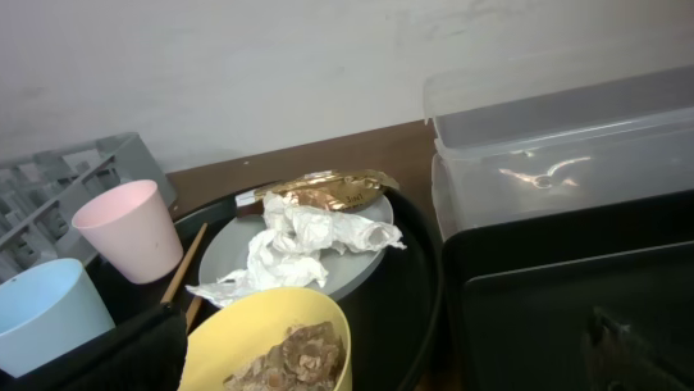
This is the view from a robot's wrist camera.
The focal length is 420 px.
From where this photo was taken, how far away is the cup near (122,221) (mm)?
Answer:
The cup near (122,221) sits about 372 millimetres away.
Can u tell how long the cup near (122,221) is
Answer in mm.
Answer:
I make the cup near (122,221) about 101 millimetres.
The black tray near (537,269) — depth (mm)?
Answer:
319 millimetres from the camera.
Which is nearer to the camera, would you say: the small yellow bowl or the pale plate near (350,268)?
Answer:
It looks like the small yellow bowl is nearer.
